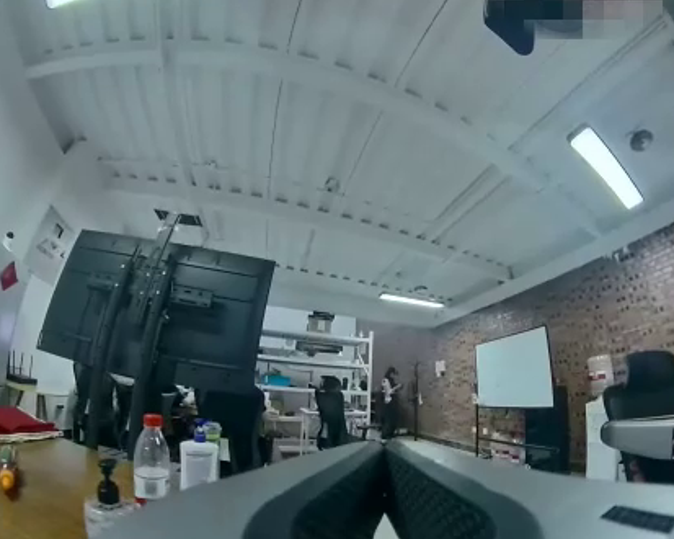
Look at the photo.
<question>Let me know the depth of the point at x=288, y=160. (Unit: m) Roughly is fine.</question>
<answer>2.60</answer>
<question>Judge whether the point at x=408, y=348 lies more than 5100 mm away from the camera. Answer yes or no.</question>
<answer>Yes</answer>
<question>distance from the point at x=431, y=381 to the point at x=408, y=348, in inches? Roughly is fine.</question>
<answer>54</answer>
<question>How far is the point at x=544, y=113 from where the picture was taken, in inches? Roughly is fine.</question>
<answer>62</answer>
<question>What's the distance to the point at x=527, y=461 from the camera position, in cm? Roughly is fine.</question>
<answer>198</answer>
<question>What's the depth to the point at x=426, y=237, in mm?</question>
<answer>3467</answer>
